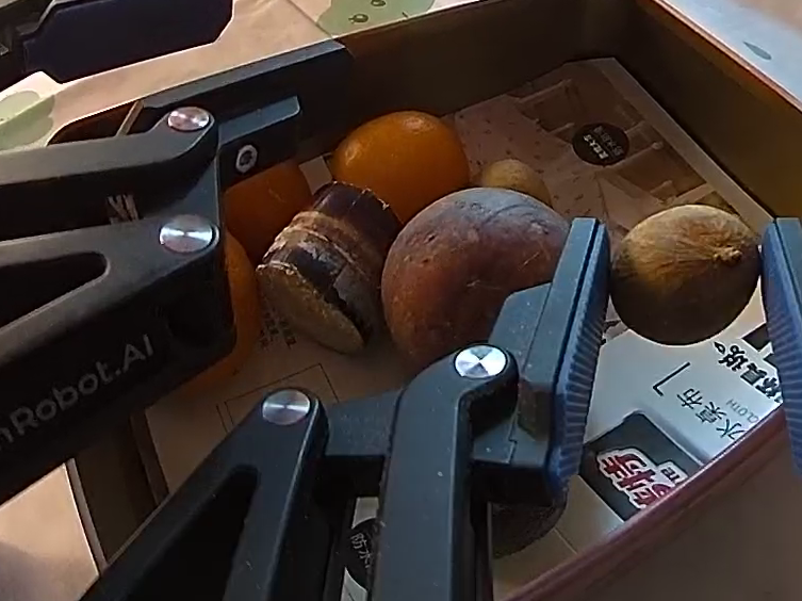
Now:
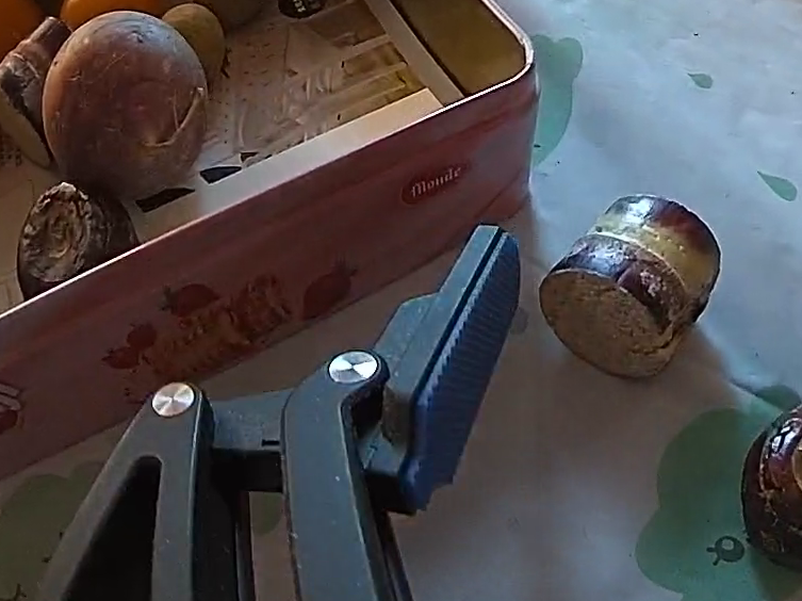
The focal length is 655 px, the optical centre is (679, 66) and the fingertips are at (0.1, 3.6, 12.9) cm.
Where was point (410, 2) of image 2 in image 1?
[732, 153]
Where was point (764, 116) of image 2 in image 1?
out of view
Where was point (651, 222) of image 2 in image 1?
out of view
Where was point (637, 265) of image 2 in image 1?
out of view
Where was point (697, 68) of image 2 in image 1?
out of view
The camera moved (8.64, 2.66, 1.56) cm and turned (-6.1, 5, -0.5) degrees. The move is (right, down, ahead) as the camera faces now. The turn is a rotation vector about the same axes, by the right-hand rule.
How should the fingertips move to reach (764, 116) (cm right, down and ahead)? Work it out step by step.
Match in image 1: out of view, so can't triangulate
Estimated depth: about 22.0 cm
Right of the camera = (x - centre x) * depth / focal length = (764 - 679) * 22.0 / 655 = 2.9 cm
Down from the camera = (y - centre y) * depth / focal length = (116 - 66) * 22.0 / 655 = 1.7 cm
From the fingertips = (right, down, depth) - fingertips = (2.9, 1.7, 22.0) - (0.1, 3.6, 12.9) = (2.8, -1.9, 9.1) cm
Would closing now pinch that exact spot? no
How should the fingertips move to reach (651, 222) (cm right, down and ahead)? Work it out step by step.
Match in image 1: out of view, so can't triangulate
Estimated depth: about 14.4 cm
Right of the camera = (x - centre x) * depth / focal length = (651 - 679) * 14.4 / 655 = -0.6 cm
Down from the camera = (y - centre y) * depth / focal length = (222 - 66) * 14.4 / 655 = 3.4 cm
From the fingertips = (right, down, depth) - fingertips = (-0.6, 3.4, 14.4) - (0.1, 3.6, 12.9) = (-0.7, -0.2, 1.5) cm
Would closing now pinch that exact spot? maybe
